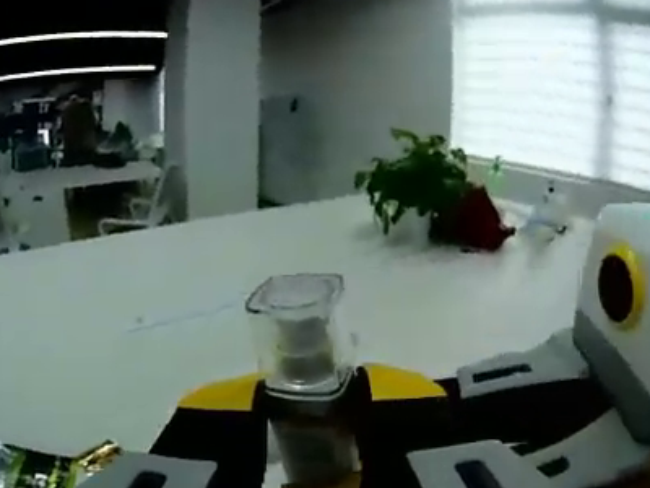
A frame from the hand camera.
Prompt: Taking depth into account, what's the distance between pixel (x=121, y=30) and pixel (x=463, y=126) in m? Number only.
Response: 4.65

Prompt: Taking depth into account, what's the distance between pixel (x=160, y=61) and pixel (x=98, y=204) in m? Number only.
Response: 3.98

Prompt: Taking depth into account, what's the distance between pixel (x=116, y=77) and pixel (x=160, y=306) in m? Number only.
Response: 5.99

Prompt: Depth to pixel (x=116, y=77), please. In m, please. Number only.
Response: 4.69

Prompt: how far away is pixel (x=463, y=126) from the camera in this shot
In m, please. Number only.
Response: 2.39

